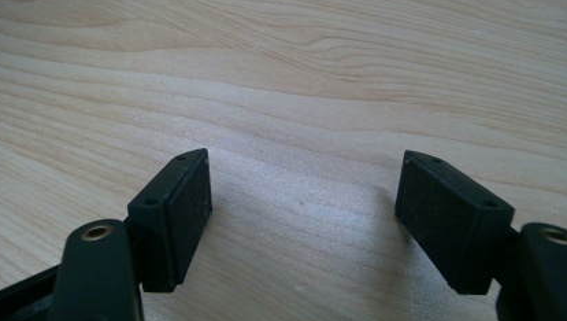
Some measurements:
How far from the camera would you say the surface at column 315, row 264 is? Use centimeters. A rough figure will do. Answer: 10 centimeters.
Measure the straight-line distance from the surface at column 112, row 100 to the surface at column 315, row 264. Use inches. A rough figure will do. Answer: About 4 inches, straight-line.
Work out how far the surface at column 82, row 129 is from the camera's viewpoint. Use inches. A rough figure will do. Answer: It's roughly 5 inches from the lens.
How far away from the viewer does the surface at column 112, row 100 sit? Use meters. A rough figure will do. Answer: 0.13 meters, roughly.
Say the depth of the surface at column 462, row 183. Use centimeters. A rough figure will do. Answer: I'd estimate 7 centimeters.
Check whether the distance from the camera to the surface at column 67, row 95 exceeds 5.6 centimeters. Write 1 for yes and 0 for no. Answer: 1
